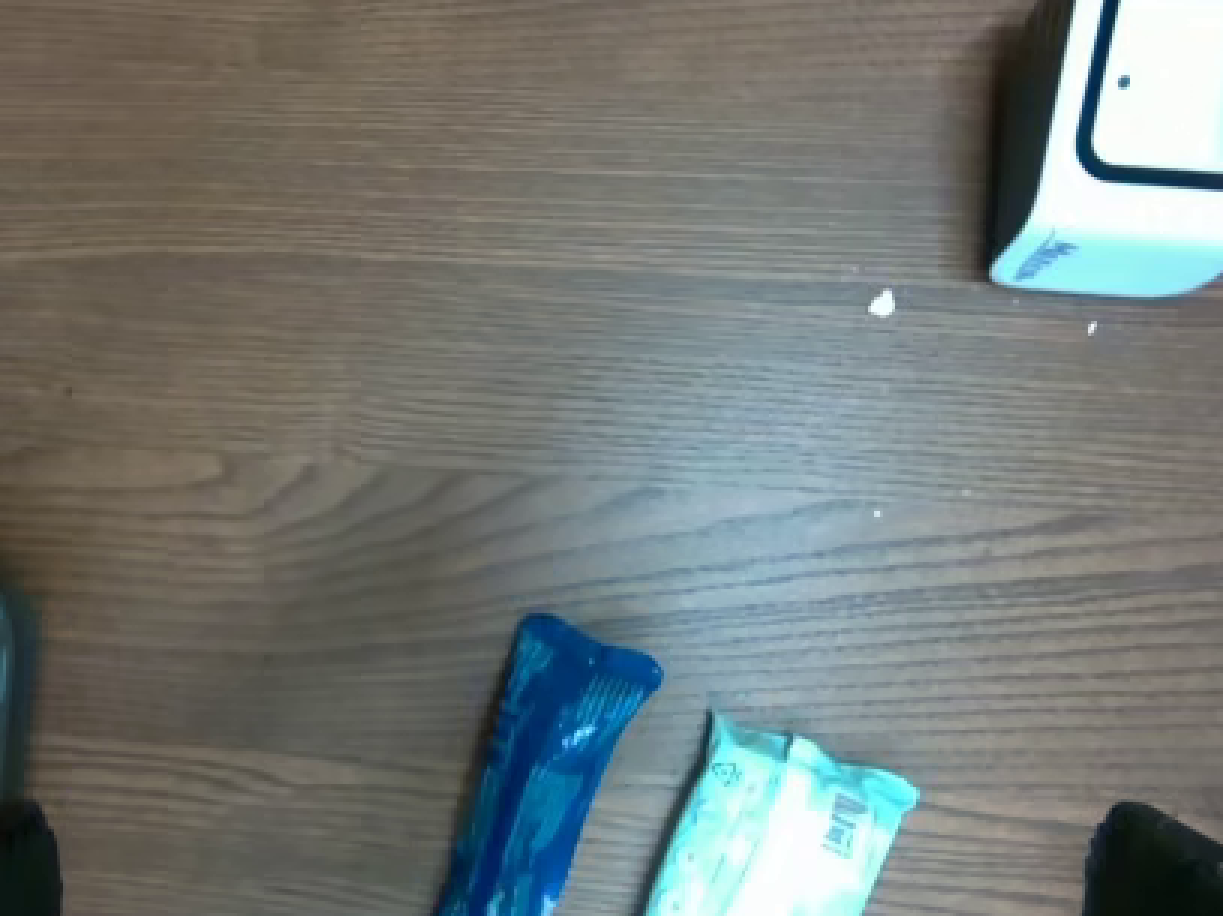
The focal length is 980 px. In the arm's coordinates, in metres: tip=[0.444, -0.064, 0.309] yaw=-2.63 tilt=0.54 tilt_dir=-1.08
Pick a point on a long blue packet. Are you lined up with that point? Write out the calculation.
Long blue packet: at (584, 686)
Going straight down, the gripper lands at: (544, 662)
Error right in the picture ≈ 0.015 m
Error up in the picture ≈ -0.008 m
Picture right, in the arm's axes = (cos(yaw), sin(yaw)) = (cos(-2.63), sin(-2.63)) = (-0.872, -0.490)
Picture up, in the arm's axes = (-sin(yaw), cos(yaw)) = (0.490, -0.872)
Move = error right · picture right + error up · picture up = 0.015 · (-0.872, -0.490) + (-0.008) · (0.490, -0.872) = (-0.017, 0.000) m
New position = tip + move = (0.444, -0.064) + (-0.017, 0.000) = (0.427, -0.064) m
Distance to move = √((-0.017)² + 0.000²) = 0.017 m
Lined up (within 0.02 m)? 0.017 < 0.02, so yes
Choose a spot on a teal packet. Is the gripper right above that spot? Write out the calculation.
Teal packet: at (788, 824)
Going straight down, the gripper lands at: (544, 662)
Error right in the picture ≈ 0.093 m
Error up in the picture ≈ -0.060 m
Picture right, in the arm's axes = (cos(yaw), sin(yaw)) = (cos(-2.63), sin(-2.63)) = (-0.872, -0.490)
Picture up, in the arm's axes = (-sin(yaw), cos(yaw)) = (0.490, -0.872)
Move = error right · picture right + error up · picture up = 0.093 · (-0.872, -0.490) + (-0.060) · (0.490, -0.872) = (-0.110, 0.007) m
New position = tip + move = (0.444, -0.064) + (-0.110, 0.007) = (0.334, -0.057) m
Distance to move = √((-0.110)² + 0.007²) = 0.110 m
Lined up (within 0.02 m)? 0.110 ≥ 0.02, so no
